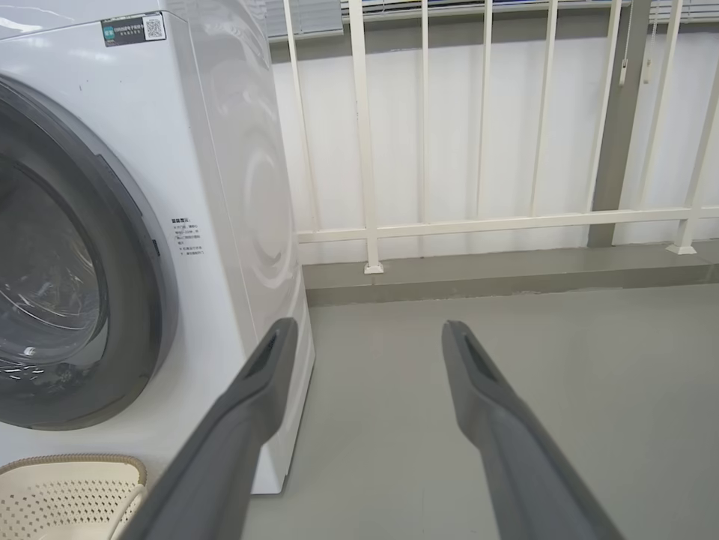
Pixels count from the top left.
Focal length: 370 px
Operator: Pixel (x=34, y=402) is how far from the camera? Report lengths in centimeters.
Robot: 47.6
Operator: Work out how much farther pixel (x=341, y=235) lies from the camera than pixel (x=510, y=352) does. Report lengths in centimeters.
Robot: 23.3
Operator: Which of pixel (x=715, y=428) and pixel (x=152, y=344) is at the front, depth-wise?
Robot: pixel (x=152, y=344)
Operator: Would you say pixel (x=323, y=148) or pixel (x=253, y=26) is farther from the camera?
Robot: pixel (x=323, y=148)
